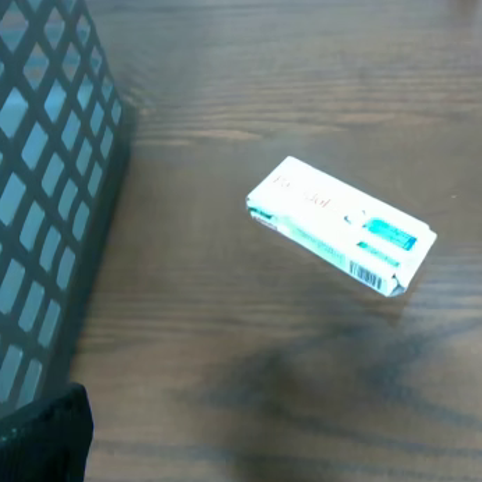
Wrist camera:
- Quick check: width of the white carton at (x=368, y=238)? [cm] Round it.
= 5
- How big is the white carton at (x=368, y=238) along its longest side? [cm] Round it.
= 13
